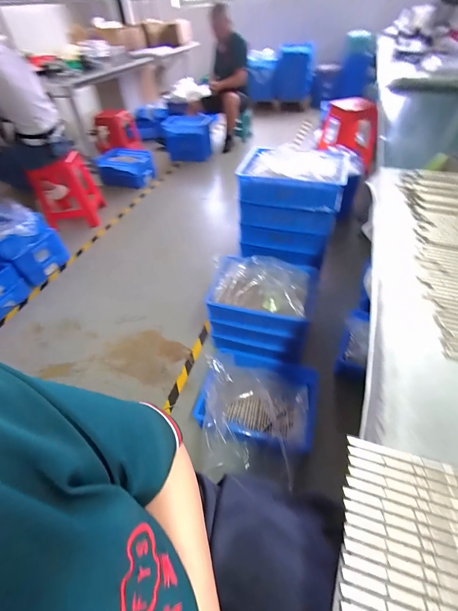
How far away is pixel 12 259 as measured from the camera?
1448 millimetres

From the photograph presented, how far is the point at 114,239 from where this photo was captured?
1.951 metres

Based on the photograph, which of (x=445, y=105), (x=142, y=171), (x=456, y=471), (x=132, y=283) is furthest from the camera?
(x=142, y=171)

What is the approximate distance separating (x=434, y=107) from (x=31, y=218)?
6.966 feet

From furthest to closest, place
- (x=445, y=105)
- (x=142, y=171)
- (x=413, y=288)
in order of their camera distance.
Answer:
1. (x=142, y=171)
2. (x=445, y=105)
3. (x=413, y=288)

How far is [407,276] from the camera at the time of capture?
0.482 metres

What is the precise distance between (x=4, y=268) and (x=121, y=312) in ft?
2.523

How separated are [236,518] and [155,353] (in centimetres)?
102.4

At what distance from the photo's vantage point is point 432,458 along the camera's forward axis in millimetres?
285

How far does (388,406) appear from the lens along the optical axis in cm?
32.6

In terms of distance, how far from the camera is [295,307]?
3.271 feet

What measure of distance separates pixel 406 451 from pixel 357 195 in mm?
1838

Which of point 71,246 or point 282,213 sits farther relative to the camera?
point 71,246

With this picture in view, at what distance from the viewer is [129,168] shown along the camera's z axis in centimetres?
233.7

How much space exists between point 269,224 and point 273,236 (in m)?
0.054

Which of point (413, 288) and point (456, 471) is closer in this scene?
point (456, 471)

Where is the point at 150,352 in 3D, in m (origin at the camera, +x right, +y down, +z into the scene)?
(-0.371, 0.224, 1.287)

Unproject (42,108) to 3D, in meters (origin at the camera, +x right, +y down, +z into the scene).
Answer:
(-1.119, -1.179, 1.660)

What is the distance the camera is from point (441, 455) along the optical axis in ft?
0.938

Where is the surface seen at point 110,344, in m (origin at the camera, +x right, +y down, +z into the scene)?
(-0.571, 0.188, 1.313)

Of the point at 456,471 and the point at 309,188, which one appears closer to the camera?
the point at 456,471

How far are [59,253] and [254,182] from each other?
1.267 metres

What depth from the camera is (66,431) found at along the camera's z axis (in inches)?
6.60
